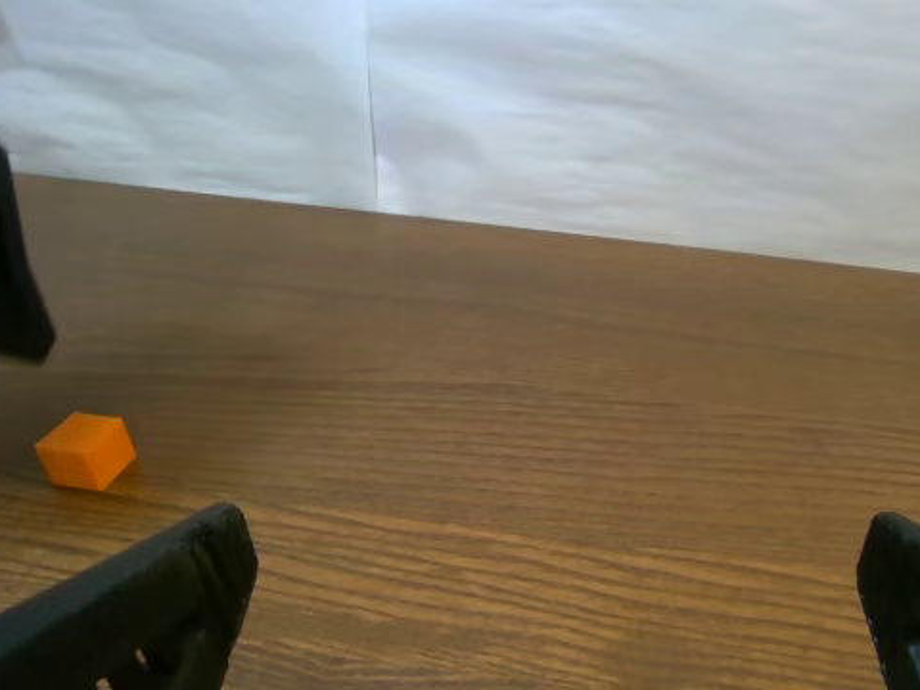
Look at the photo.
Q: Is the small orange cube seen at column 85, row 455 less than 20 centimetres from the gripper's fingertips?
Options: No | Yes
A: No
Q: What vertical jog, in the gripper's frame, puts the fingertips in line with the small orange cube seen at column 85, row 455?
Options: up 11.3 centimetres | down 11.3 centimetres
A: down 11.3 centimetres
